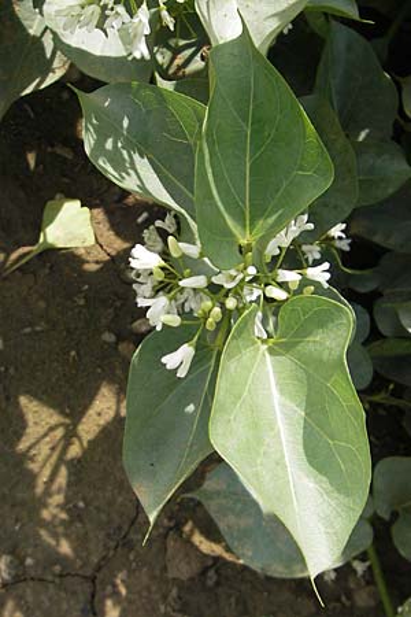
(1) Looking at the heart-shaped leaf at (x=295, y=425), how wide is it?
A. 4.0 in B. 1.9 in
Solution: B
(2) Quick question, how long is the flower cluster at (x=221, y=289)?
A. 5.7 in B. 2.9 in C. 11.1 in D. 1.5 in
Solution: B
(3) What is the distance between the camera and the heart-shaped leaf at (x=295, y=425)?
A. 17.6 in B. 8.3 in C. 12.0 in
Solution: A
